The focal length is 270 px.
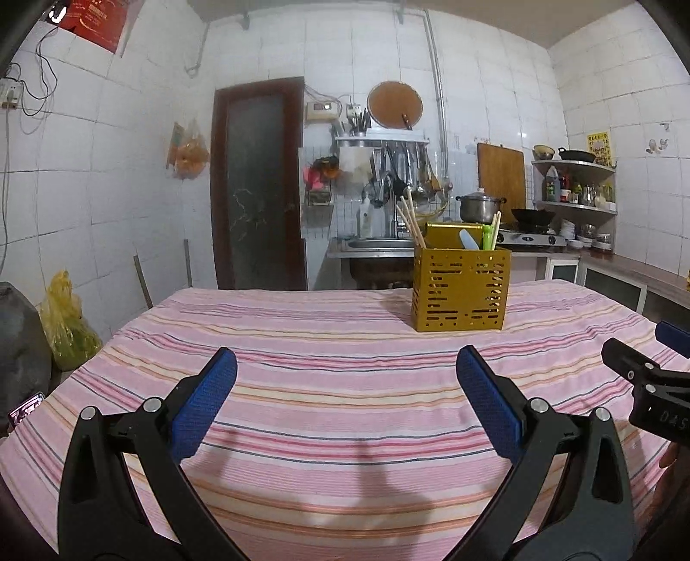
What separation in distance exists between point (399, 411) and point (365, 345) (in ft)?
0.447

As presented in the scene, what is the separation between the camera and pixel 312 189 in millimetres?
1580

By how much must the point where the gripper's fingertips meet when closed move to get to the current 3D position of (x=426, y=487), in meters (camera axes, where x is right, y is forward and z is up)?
(0.058, 0.007, -0.117)

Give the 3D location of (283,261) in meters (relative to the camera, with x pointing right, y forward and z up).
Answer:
(-0.407, 1.744, 0.091)

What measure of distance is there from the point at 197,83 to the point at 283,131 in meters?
0.878

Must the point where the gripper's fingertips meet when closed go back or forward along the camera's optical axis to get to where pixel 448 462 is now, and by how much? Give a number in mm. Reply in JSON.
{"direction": "forward", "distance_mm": 28}

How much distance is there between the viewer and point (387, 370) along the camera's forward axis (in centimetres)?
29.6

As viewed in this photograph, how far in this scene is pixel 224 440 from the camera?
7.12 inches

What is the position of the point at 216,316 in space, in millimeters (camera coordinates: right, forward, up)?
(-231, 435, -75)

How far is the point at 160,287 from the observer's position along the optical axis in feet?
4.469

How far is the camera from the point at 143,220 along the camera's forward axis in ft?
3.897

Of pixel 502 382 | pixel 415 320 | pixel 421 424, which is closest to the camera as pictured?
pixel 502 382

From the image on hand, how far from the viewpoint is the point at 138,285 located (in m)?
1.147

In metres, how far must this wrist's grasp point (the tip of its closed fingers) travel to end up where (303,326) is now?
0.297

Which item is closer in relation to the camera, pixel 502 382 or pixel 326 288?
pixel 502 382

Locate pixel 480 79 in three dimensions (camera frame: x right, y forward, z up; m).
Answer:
(1.035, 1.425, 1.495)

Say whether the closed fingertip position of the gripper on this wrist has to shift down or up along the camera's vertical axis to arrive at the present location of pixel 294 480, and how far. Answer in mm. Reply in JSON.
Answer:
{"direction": "down", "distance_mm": 116}

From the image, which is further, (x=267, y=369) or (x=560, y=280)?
(x=560, y=280)

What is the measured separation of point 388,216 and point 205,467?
157.5cm

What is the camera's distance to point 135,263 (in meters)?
1.123

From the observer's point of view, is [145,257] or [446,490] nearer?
[446,490]

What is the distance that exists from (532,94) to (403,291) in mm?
2313

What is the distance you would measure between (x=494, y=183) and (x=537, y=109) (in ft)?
3.082

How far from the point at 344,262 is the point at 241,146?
1.128 m

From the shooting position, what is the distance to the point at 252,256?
1.743 m

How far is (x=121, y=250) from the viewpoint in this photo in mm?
1012

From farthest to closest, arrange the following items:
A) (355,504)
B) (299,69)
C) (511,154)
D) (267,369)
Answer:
1. (511,154)
2. (299,69)
3. (267,369)
4. (355,504)
